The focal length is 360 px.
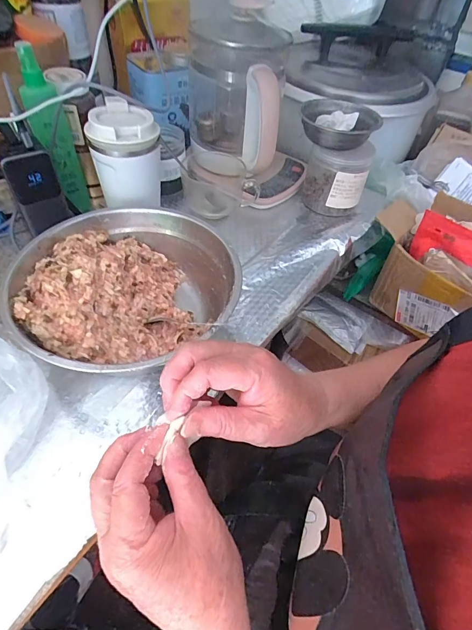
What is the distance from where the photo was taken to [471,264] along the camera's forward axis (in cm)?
52.0

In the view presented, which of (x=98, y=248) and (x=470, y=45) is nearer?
(x=98, y=248)

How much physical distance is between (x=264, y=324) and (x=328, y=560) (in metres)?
0.258

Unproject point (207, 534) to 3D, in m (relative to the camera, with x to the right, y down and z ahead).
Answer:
(-0.016, 0.127, 0.210)

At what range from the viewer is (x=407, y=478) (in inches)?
8.02

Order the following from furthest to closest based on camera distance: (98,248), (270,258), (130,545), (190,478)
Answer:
1. (270,258)
2. (98,248)
3. (190,478)
4. (130,545)

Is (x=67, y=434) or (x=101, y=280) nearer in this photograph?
(x=67, y=434)

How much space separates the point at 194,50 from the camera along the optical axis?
529 mm

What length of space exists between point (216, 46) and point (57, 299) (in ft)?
1.345

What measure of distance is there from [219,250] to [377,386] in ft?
0.751

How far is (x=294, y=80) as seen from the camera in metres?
0.718

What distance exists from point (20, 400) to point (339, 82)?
2.618ft

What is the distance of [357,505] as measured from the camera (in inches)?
8.44

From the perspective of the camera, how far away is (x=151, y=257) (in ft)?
1.476

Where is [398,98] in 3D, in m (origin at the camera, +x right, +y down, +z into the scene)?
(0.333, -0.443, 0.714)

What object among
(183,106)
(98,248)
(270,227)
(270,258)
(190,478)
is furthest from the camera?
(183,106)

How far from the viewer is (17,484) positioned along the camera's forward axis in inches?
12.32

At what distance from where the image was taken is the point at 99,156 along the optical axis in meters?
0.433

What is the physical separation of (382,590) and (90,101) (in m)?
0.640

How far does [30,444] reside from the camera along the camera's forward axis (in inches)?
12.98

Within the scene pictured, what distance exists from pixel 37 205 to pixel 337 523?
0.470m

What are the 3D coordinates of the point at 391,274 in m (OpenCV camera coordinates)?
(0.263, -0.068, 0.597)

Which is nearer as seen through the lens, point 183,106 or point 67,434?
point 67,434
